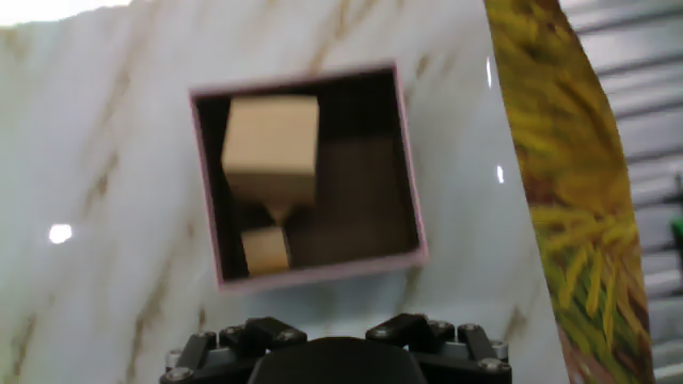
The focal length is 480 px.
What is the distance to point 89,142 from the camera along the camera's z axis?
0.390 meters

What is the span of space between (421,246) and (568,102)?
180 mm

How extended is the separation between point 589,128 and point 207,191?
30.4 cm

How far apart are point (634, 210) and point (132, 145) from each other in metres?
0.414

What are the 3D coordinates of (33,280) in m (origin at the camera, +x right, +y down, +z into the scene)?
(-0.249, 0.074, 0.387)

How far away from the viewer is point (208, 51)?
1.294 ft

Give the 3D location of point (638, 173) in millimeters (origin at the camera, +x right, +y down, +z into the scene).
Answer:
(244, -12, 402)

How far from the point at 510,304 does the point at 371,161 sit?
6.41 inches

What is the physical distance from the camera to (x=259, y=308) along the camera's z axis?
15.40 inches

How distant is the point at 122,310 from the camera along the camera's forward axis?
38.9 cm

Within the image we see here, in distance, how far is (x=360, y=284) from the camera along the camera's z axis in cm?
39.3

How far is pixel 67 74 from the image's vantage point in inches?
15.40

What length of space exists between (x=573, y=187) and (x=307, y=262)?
22.7cm

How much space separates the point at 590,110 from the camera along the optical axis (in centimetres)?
39.4

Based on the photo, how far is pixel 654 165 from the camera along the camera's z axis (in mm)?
402

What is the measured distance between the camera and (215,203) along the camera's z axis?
0.346 metres

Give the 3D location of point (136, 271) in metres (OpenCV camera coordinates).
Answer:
(-0.168, 0.067, 0.389)

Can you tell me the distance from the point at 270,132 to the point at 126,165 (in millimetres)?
143
